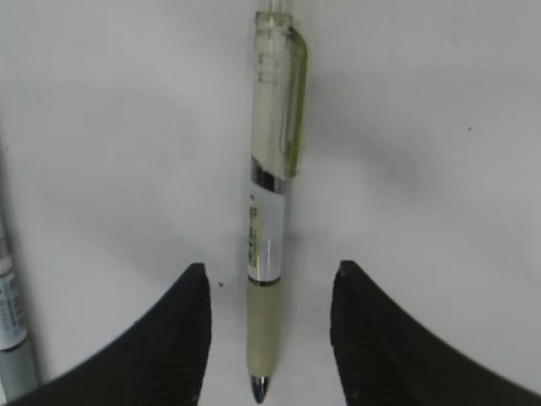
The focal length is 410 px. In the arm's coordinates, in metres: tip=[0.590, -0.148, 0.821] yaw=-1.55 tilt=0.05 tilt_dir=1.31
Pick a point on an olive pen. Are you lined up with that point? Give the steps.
Olive pen: at (270, 220)
Where the gripper would land: (269, 245)
Offset right in the image ~ 0.001 m
Offset up in the image ~ 0.008 m
Image right, in the arm's axes = (cos(yaw), sin(yaw)) = (cos(-1.55), sin(-1.55)) = (0.021, -1.000)
Image up, in the arm's axes = (-sin(yaw), cos(yaw)) = (1.000, 0.021)
Move = offset right * image right + offset up * image up = 0.001 * (0.021, -1.000) + 0.008 * (1.000, 0.021) = (0.008, -0.001) m
New position = tip + move = (0.590, -0.148) + (0.008, -0.001) = (0.598, -0.149) m
Length of the move = sqrt(0.008**2 + (-0.001)**2) = 0.008 m
Lined up (within 0.02 m)? 0.008 < 0.02, so yes
